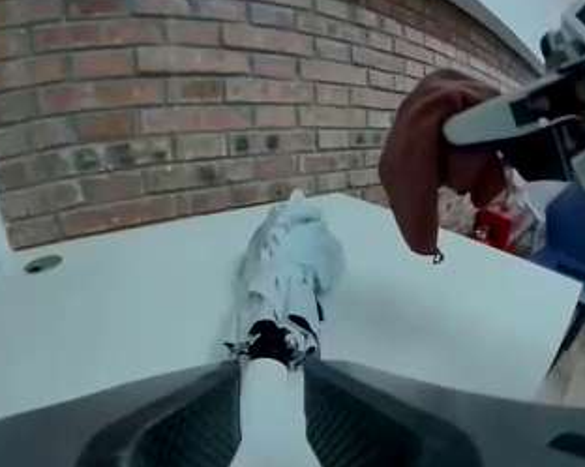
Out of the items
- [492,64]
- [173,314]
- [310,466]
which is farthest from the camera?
[492,64]

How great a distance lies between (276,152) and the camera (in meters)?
0.691

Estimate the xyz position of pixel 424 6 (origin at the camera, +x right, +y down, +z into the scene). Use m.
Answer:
(0.503, -0.835, 0.828)

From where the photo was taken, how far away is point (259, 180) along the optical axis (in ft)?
2.259

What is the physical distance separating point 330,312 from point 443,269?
20.8 centimetres

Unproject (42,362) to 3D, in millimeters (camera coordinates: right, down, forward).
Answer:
(-256, 138, 221)

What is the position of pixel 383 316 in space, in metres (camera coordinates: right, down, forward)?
(0.106, 0.096, 0.320)

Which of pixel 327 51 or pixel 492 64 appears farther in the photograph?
pixel 492 64

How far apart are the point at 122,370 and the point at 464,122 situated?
0.375 meters

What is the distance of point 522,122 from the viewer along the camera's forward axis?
17.0 centimetres

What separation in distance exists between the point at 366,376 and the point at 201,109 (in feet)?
1.976

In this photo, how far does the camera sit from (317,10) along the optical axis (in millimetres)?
623

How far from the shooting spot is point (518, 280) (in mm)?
369

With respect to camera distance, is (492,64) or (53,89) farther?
(492,64)

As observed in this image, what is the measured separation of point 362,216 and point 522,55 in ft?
6.026

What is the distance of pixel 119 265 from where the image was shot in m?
0.412

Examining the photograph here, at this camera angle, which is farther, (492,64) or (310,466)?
(492,64)

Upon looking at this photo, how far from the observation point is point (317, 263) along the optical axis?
321 millimetres

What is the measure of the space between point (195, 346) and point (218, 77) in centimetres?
53.7

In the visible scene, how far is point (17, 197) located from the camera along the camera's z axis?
0.410 meters

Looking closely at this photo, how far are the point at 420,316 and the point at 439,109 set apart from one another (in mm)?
226

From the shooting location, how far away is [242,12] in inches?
20.85

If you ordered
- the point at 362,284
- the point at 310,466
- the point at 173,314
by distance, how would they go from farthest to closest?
the point at 362,284 > the point at 173,314 > the point at 310,466
